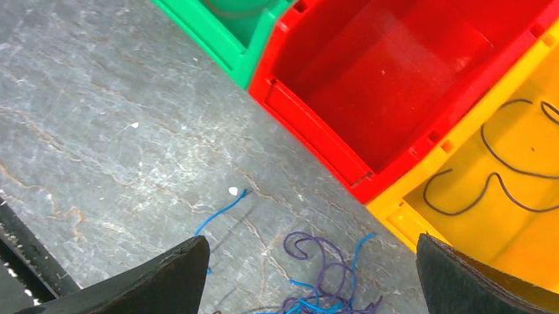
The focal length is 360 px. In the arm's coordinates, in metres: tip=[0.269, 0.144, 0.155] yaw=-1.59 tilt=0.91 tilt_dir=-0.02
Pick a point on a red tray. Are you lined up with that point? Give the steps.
Red tray: at (379, 68)
Spot straight below the gripper: (312, 226)
Offset right in the image ≈ 0.055 m
Offset up in the image ≈ 0.128 m
Image right, in the arm's axes = (cos(yaw), sin(yaw)) = (cos(-1.59), sin(-1.59)) = (-0.019, -1.000)
Image up, in the arm's axes = (-sin(yaw), cos(yaw)) = (1.000, -0.019)
Move = offset right × image right + offset up × image up = 0.055 × (-0.019, -1.000) + 0.128 × (1.000, -0.019) = (0.127, -0.057) m
Goal = tip + move = (0.269, 0.144) + (0.127, -0.057) = (0.396, 0.087) m
Distance to move = √(0.127² + (-0.057)²) = 0.139 m
Lined up (within 0.02 m)? 0.139 ≥ 0.02, so no
